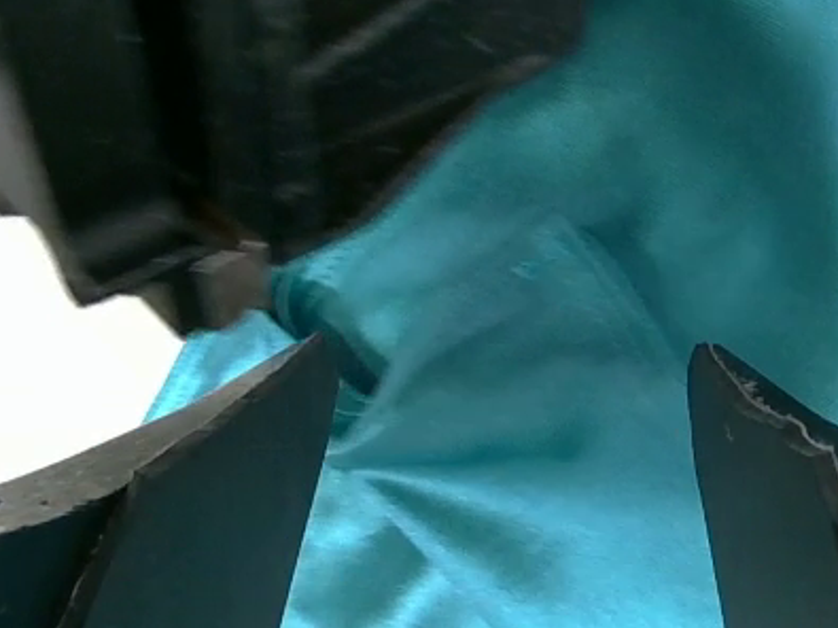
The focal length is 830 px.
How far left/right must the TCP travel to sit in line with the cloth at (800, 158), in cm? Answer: right by 5.4
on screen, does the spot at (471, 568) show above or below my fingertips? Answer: below
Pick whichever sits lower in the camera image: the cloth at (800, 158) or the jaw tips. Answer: the jaw tips
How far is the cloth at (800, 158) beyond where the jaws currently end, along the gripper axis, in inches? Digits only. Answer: 1.3
